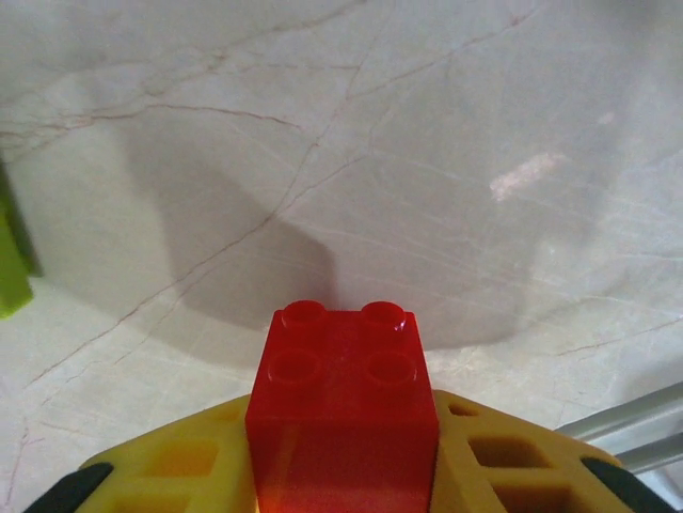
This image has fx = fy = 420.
camera range to the point at <70, 170>:
0.095 metres
camera range to the point at <20, 35>:
0.083 metres
camera range to the point at <549, 448>:
0.065 metres
camera range to the point at <399, 473>:
0.071 metres
camera range to the point at <47, 286>:
0.110 metres
camera range to the point at <537, 436>:
0.069 metres
